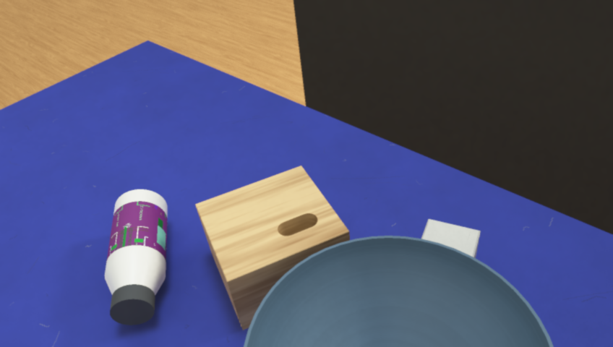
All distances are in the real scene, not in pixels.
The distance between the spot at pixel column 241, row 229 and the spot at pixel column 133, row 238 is 3.5 in.
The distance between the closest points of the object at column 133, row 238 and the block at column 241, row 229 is 1.3 in.
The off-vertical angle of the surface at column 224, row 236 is 90 deg.
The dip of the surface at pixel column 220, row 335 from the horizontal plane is 0 deg.
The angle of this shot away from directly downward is 50 deg.
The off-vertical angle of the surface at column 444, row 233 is 90 deg.
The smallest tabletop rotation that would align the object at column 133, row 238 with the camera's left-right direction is 79 deg.
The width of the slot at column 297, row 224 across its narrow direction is 0.6 in.
